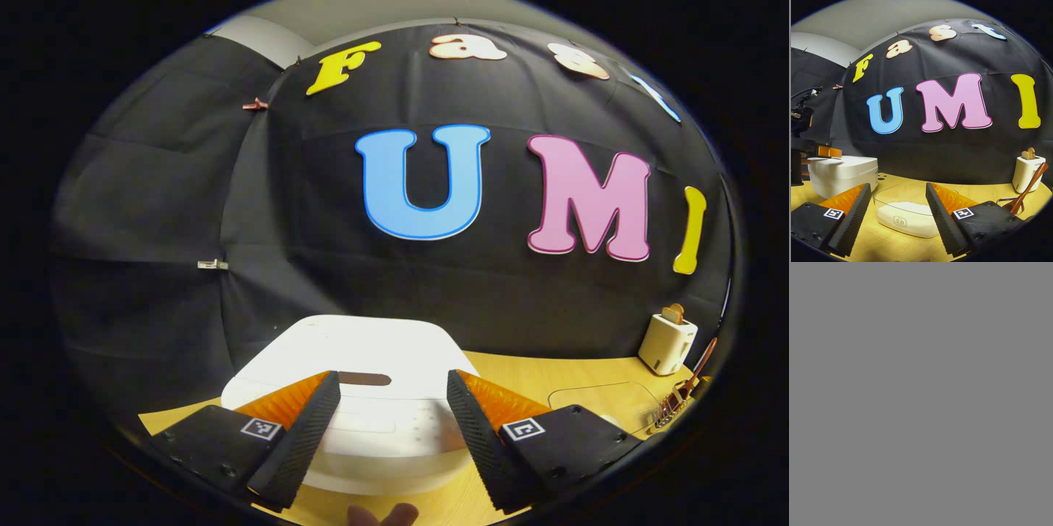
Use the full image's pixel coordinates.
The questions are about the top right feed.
Distance between pixel (952, 189) and the rice cooker at (844, 175) please
Round it.

0.52 m.

Tell me the distance from the viewpoint to the rice cooker at (844, 175). Round it.

0.26 m.

How far off is pixel (952, 189) from whoever took this picture? Round it.

0.54 m.

What's the depth to pixel (920, 170)? Round it.

0.66 m.

If I'm looking through this camera, how far away is pixel (865, 138)? Round it.

0.78 m.

How far into the scene is pixel (839, 87), counting from the camera? Round it.

0.86 m.

I want to know how far pixel (916, 127) is from the camera. Round it.

0.65 m.

